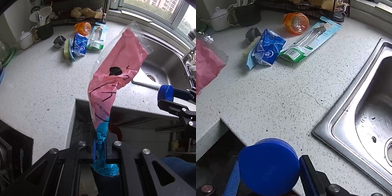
sensor-to-round blue lid at pixel (269, 167) distance: 9.7 centimetres.
more distant: the surface at (262, 62) or the surface at (331, 42): The surface at (331, 42).
farther from lens, the surface at (318, 162) or the surface at (338, 23): The surface at (338, 23).
the surface at (326, 80) depth (from camera): 30.6 centimetres.
more remote of the surface at (220, 77) and the surface at (263, 2): The surface at (263, 2).
